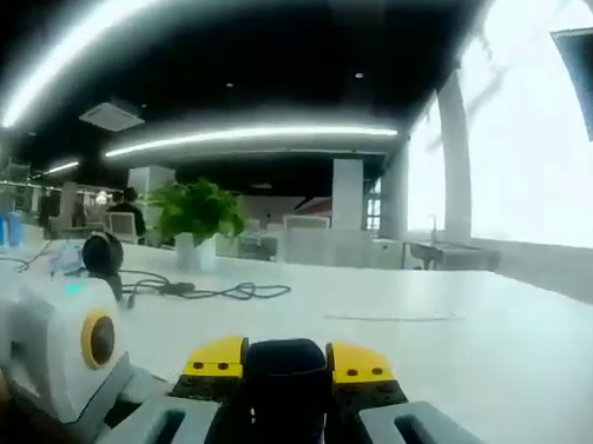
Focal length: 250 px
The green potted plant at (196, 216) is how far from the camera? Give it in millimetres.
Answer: 759
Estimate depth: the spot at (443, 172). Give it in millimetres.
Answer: 2499
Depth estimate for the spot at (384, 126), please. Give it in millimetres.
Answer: 3895
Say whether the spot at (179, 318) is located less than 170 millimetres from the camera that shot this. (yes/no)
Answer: no
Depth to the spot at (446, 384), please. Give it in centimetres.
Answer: 20.8
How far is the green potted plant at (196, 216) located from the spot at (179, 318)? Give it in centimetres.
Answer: 43.0
